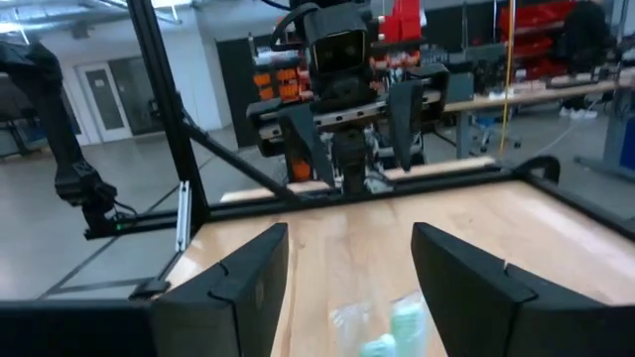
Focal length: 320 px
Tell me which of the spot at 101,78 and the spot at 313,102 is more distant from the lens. spot at 101,78
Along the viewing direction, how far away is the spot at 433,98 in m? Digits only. 0.29
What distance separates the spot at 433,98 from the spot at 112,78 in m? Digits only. 5.66
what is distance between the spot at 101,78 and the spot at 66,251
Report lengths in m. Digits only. 3.19
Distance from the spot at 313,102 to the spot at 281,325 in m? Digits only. 0.28
